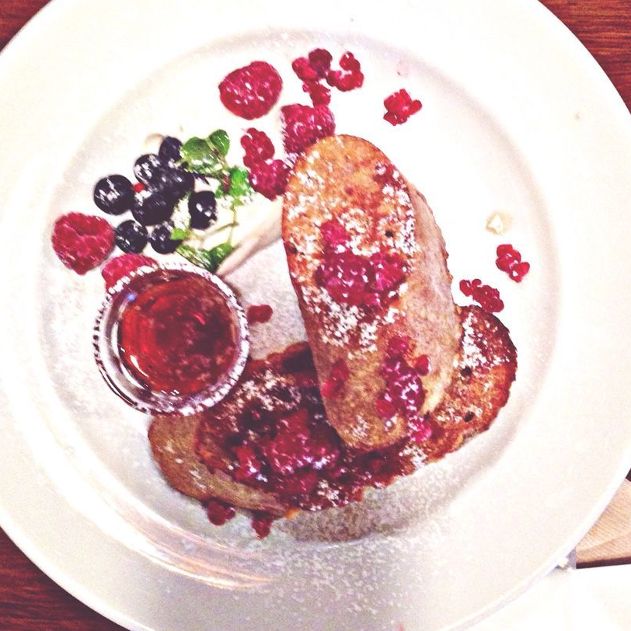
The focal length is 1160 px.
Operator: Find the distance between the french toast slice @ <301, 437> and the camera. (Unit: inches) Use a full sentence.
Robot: Seen from the camera, the french toast slice @ <301, 437> lies at a depth of 17.6 inches.
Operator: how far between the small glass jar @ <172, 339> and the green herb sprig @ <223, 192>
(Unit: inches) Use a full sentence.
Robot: From the small glass jar @ <172, 339> to the green herb sprig @ <223, 192> it is 2.4 inches.
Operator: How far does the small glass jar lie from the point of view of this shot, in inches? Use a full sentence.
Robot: The photo places the small glass jar at a depth of 17.9 inches.
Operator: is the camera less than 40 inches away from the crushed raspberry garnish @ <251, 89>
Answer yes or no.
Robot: Yes
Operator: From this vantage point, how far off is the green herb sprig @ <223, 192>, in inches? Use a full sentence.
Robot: The camera is separated from the green herb sprig @ <223, 192> by 18.2 inches.
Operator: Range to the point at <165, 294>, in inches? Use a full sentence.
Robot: The distance between the lens and the point at <165, 294> is 17.8 inches.
